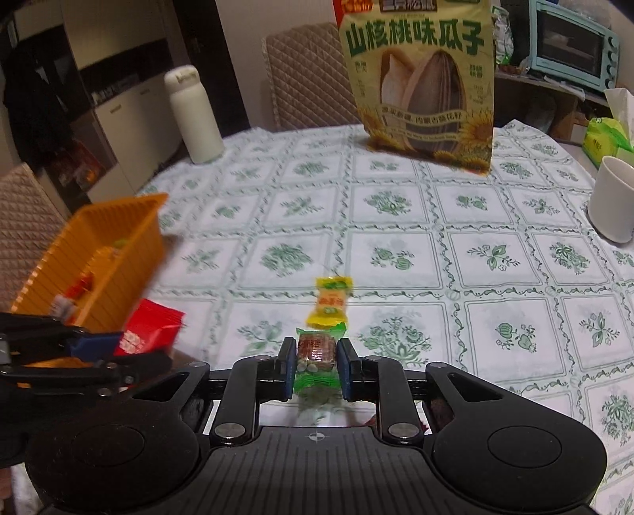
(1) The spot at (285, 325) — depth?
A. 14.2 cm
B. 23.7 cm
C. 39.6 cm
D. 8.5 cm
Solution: B
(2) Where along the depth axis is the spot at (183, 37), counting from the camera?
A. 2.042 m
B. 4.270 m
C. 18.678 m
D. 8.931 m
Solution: A
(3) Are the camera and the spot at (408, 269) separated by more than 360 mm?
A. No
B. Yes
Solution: A
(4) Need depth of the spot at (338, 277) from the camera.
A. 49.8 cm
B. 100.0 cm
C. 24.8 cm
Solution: C
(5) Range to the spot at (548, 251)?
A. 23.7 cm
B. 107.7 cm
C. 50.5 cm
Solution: A
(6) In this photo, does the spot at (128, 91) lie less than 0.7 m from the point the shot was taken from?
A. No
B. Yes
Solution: A
